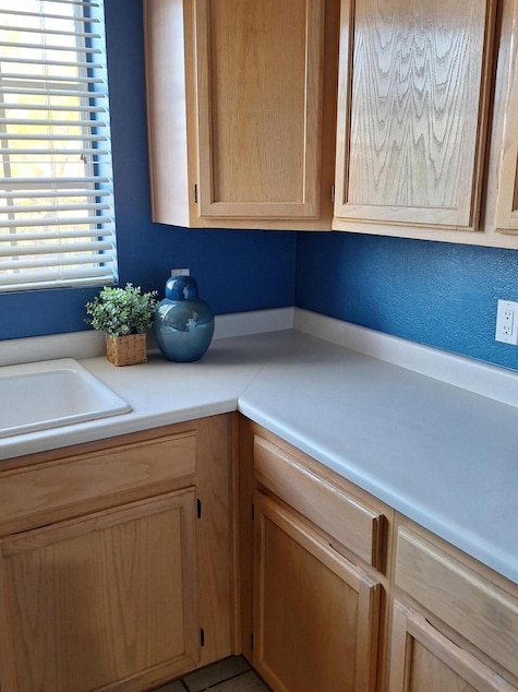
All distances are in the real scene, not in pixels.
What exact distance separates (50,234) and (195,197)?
515 mm

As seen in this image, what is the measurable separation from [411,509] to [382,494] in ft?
0.26

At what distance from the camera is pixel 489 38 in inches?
50.7

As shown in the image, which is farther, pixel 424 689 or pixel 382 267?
pixel 382 267

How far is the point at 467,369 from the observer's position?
1.79 m

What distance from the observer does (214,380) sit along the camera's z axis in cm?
187

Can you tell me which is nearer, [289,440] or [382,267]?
[289,440]

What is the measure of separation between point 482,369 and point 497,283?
0.24 m

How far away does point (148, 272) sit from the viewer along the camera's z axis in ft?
7.21

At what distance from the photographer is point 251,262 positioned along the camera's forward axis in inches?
93.2

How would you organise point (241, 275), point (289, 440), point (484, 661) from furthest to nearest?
point (241, 275) → point (289, 440) → point (484, 661)

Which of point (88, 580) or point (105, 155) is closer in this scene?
point (88, 580)

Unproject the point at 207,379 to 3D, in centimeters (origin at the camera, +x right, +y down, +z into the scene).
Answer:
(-15, 10, 188)

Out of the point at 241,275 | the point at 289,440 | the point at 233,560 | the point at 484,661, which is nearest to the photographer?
the point at 484,661

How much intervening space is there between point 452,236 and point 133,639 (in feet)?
4.44

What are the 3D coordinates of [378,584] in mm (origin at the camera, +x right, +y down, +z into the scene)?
(249, 496, 1345)

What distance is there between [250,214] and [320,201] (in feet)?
0.70

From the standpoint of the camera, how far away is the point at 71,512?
1.57 meters

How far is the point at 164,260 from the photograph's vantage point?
87.2 inches

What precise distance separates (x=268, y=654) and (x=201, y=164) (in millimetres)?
1427

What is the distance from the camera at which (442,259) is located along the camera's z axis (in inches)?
72.5

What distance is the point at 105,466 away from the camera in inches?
62.2

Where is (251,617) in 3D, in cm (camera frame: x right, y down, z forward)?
(-2, 80, 190)
